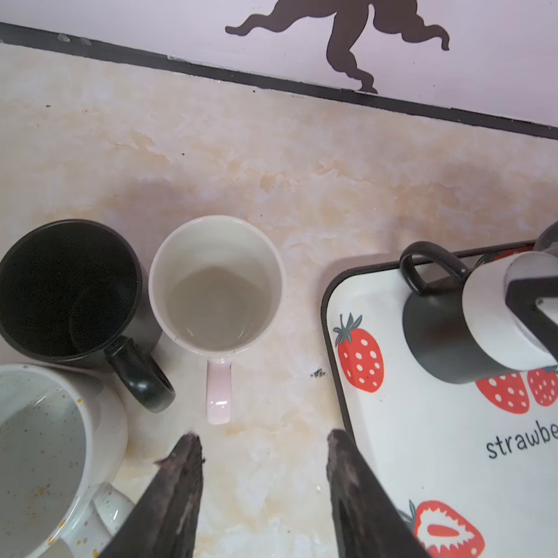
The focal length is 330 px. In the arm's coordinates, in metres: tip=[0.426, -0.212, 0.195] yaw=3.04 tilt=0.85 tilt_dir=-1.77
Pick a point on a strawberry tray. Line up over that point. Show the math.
Strawberry tray: pixel (517, 490)
Going straight down, the gripper lands at: (231, 426)
Error right in the image: about 0.236 m
Error up in the image: about -0.047 m
Image right, in the arm's axes = (cos(yaw), sin(yaw)) = (cos(3.04), sin(3.04)) = (-0.995, 0.101)
Image up, in the arm's axes = (-sin(yaw), cos(yaw)) = (-0.101, -0.995)
Move = error right * image right + error up * image up = 0.236 * (-0.995, 0.101) + (-0.047) * (-0.101, -0.995) = (-0.230, 0.071) m
Target = tip + move = (0.426, -0.212) + (-0.230, 0.071) = (0.196, -0.141) m
Length of the move = sqrt((-0.230)^2 + 0.071^2) = 0.241 m
Lined up to begin with (within 0.02 m)? 0.241 >= 0.02, so no
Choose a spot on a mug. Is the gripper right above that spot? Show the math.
Mug: pixel (12, 451)
Going straight down, the gripper lands at: (231, 426)
Error right in the image: about -0.155 m
Error up in the image: about -0.013 m
Image right, in the arm's axes = (cos(yaw), sin(yaw)) = (cos(3.04), sin(3.04)) = (-0.995, 0.101)
Image up, in the arm's axes = (-sin(yaw), cos(yaw)) = (-0.101, -0.995)
Move = error right * image right + error up * image up = -0.155 * (-0.995, 0.101) + (-0.013) * (-0.101, -0.995) = (0.156, -0.003) m
Target = tip + move = (0.426, -0.212) + (0.156, -0.003) = (0.582, -0.215) m
Length of the move = sqrt(0.156^2 + (-0.003)^2) = 0.156 m
Lined up (within 0.02 m)? 0.156 >= 0.02, so no
